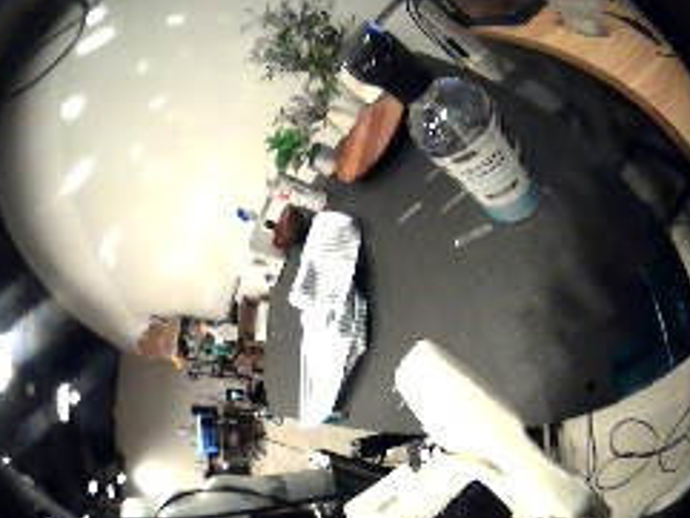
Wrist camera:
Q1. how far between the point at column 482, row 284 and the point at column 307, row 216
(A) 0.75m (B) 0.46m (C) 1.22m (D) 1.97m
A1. A

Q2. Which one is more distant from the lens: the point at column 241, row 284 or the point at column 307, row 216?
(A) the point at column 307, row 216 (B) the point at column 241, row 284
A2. B

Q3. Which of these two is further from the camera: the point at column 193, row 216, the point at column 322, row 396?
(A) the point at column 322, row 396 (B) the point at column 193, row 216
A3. B

